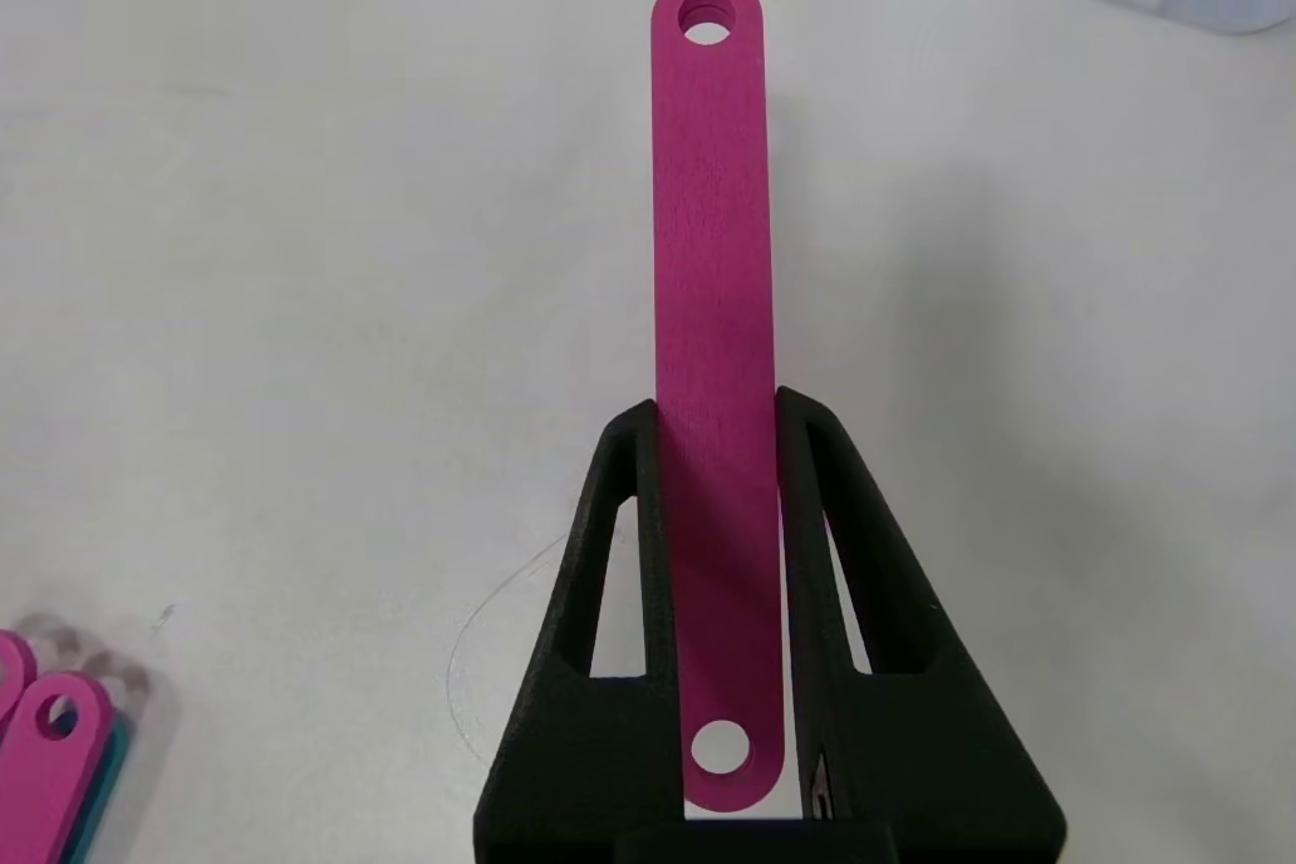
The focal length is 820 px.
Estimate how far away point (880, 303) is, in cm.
18.7
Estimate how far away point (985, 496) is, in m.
0.18
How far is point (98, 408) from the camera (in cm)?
19.7
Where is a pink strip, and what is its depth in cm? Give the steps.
Location: (715, 313)
Opposite edges: (657, 406), (775, 402)
Apparent size = sqrt((775 - 657)^2 + (406 - 402)^2) = 118 px
Real size: about 1.8 cm
Depth = focal length * real size / apparent size = 820 * 1.8 / 118 = 12.5 cm
